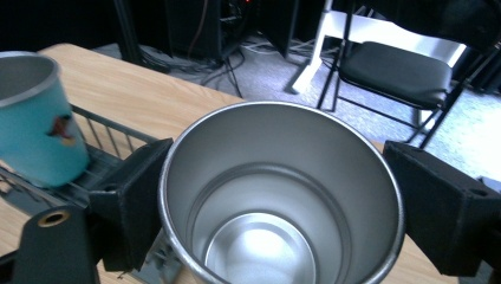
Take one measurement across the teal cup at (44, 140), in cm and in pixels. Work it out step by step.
Real size ≈ 12.8 cm
Endpoints: (44, 57), (44, 187)
Size in pixels = 187 - 57 = 130 px
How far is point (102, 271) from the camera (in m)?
0.253
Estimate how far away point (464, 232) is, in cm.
6.2
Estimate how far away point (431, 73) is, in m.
0.938
